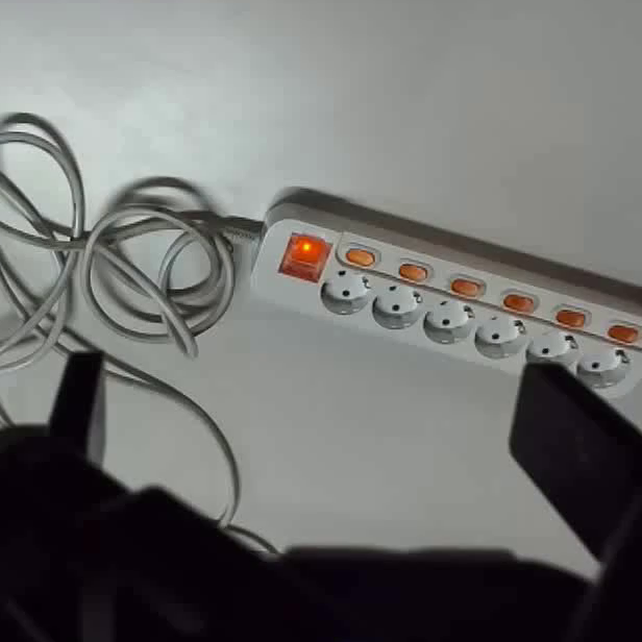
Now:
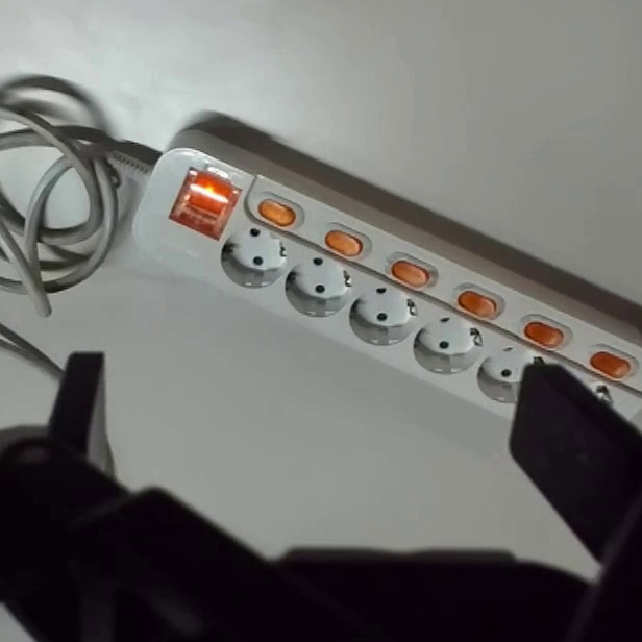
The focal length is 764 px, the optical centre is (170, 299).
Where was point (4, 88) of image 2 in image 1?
[131, 189]
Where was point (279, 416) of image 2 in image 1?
[369, 410]
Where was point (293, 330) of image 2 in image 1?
[381, 343]
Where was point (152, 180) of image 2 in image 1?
[263, 246]
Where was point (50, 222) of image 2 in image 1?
[175, 285]
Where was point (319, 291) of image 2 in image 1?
[395, 309]
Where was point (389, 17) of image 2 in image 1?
[424, 104]
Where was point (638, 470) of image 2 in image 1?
on the gripper
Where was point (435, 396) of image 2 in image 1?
[496, 378]
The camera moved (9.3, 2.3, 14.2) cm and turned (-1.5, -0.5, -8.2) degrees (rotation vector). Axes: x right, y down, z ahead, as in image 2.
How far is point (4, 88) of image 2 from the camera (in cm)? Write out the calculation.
Match in image 1: (131, 189)
Lens distortion: small
Without the rotation = (131, 189) rotated by (1.5, 0.5, 8.2) degrees = (155, 165)
Shift in x = 155 - 4 = 151 px
Pixels from centre = 155 - 170 = -15 px
Depth = (focal length × move right - pixels from centre × move ahead) / shift = (764 × 9.3 - (-15) × 14.2) / 151 = (7105.2 - (-213)) / 151 = 7318.2 / 151 = 48.5 cm
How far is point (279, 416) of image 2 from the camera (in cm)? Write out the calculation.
Match in image 1: (369, 410)
Lens distortion: small
Without the rotation = (369, 410) rotated by (1.5, 0.5, 8.2) degrees = (359, 418)
Shift in x = 359 - 279 = 80 px
Pixels from centre = 359 - 170 = 189 px
Depth = (focal length × move right - pixels from centre × move ahead) / shift = (764 × 9.3 - 189 × 14.2) / 80 = (7105.2 - 2683.8) / 80 = 4421.4 / 80 = 55.3 cm
